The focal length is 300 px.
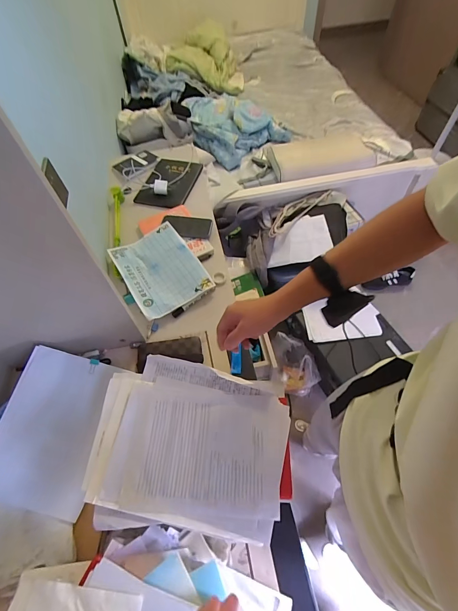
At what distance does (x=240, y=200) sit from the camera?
143.2 centimetres

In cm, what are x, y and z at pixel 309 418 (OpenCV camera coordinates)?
(38.0, 53.3, 142.6)

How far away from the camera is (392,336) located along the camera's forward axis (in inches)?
50.18

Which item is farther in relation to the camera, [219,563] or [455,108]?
[455,108]

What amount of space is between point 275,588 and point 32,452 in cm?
50.7

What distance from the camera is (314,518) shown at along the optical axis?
3.801ft

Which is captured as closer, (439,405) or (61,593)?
(439,405)

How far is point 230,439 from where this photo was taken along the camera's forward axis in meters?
0.556

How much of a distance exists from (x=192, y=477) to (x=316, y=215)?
1207mm

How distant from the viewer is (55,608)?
0.422m

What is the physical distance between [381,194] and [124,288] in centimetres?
168.7

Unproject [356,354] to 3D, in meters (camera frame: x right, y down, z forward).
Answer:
(0.527, 0.201, 1.249)

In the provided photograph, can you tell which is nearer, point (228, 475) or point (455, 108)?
point (228, 475)

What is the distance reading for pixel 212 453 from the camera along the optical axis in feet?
1.786

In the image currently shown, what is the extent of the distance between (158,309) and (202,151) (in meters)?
0.977

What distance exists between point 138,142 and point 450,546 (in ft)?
5.263

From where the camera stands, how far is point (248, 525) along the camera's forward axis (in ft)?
1.591

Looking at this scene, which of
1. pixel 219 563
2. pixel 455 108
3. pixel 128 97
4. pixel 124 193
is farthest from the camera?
pixel 455 108

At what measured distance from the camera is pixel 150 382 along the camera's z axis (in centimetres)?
61.5

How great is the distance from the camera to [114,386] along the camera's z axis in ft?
2.011

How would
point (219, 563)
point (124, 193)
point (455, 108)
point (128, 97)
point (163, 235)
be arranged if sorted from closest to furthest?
point (219, 563)
point (163, 235)
point (124, 193)
point (128, 97)
point (455, 108)

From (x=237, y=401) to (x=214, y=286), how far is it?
13.63 inches

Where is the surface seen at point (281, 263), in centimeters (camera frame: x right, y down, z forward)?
(23.0, -18.7, 132.7)
